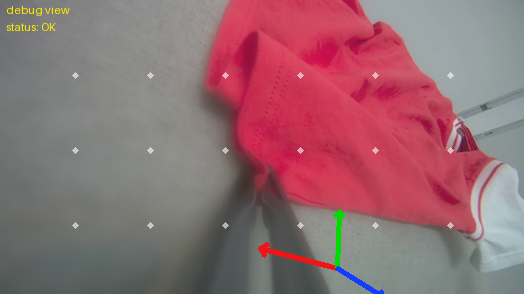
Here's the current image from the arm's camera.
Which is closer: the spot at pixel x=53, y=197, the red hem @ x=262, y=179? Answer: spot at pixel x=53, y=197
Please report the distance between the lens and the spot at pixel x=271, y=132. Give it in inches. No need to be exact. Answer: 4
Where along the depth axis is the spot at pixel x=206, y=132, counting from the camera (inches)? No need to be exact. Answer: 4
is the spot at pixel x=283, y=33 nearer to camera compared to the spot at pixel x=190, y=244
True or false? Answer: false
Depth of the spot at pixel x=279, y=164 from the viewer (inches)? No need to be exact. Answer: 4
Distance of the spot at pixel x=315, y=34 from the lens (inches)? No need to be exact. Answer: 6
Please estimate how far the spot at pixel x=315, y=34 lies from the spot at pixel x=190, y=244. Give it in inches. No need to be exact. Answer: 6
